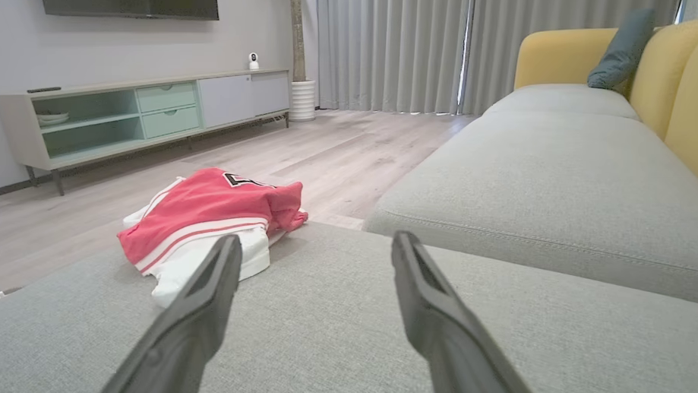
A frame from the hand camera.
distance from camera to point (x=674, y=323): 0.32 meters
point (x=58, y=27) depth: 1.88 meters
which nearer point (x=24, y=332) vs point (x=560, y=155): point (x=24, y=332)
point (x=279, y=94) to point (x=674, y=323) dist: 3.15 meters
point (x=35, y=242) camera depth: 1.30 meters
